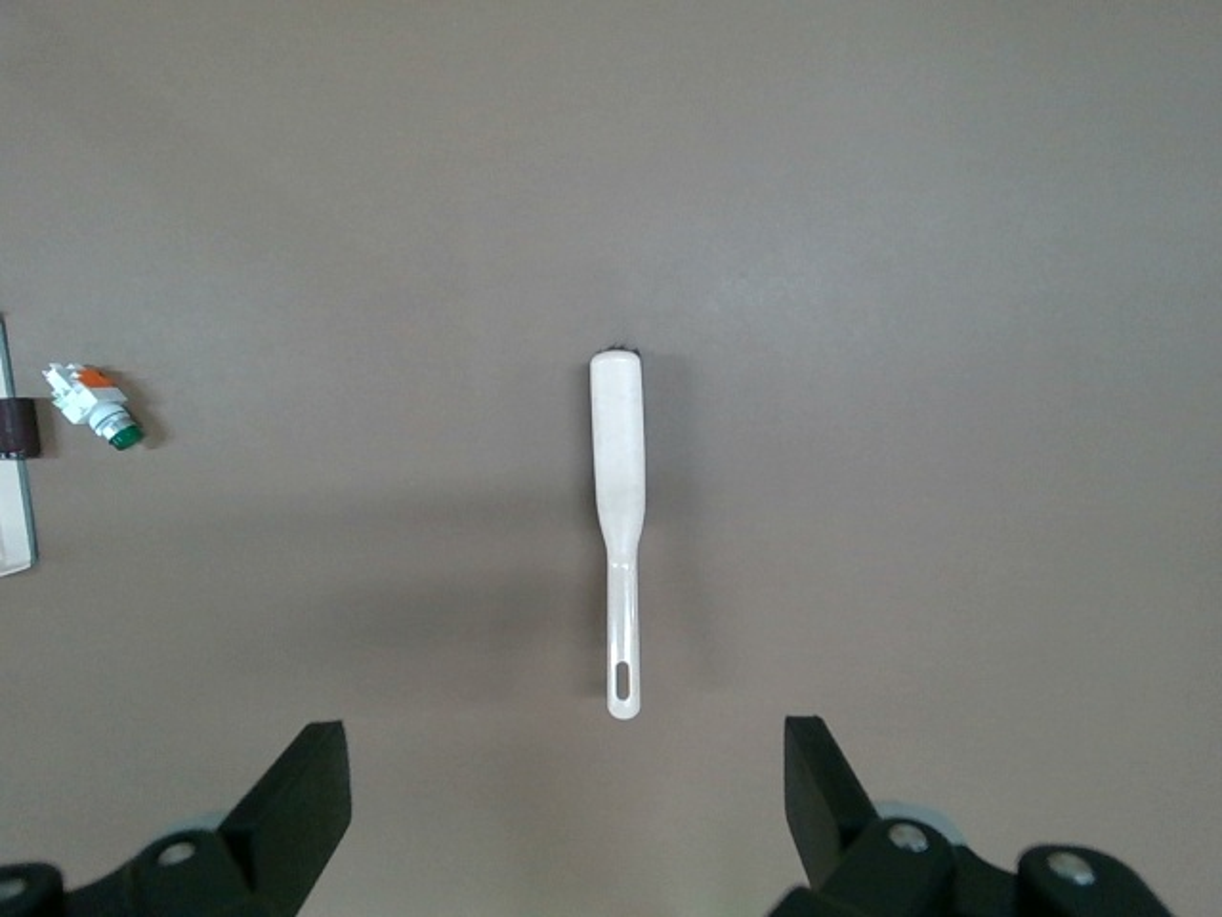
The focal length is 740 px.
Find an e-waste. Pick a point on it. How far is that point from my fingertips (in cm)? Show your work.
Where the fingertips would meet: pixel (567, 730), depth ~ 16.4 cm
E-waste: pixel (94, 402), depth ~ 59.8 cm
Forward = object depth - fingertip depth = 59.8 - 16.4 = 43.4 cm
Right of the fingertips ~ -41.5 cm
Down from the fingertips ~ -10.8 cm
Distance = sqrt(forward**2 + right**2 + down**2) = sqrt(43.4**2 + (-41.5)**2 + (-10.8)**2) = 61.0 cm
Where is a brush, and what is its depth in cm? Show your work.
Location: (619, 497)
Edges: (615, 350), (628, 718)
Apparent span = sqrt((628 - 615)**2 + (718 - 350)**2) = 368 px
Physical span ~ 27.8 cm
Depth = focal length * physical span / apparent span = 740 * 27.8 / 368 = 55.9 cm
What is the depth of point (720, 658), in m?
0.62
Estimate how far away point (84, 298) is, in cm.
62.1
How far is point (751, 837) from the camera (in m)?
0.64
